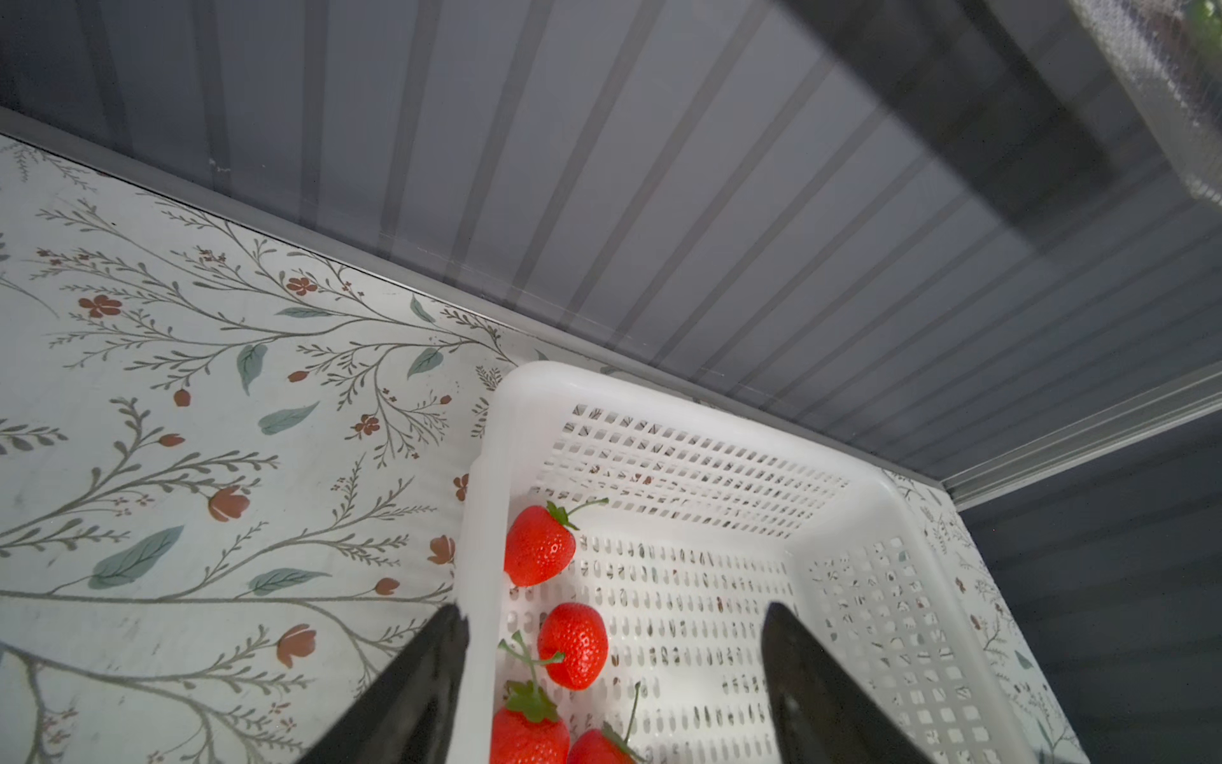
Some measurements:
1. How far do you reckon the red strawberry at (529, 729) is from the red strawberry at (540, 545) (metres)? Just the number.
0.079
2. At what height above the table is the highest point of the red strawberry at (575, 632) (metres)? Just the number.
0.041
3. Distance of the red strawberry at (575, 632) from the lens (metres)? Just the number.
0.227
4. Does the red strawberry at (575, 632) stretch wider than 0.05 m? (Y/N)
N
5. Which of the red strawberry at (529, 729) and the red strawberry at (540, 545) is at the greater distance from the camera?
red strawberry at (540, 545)
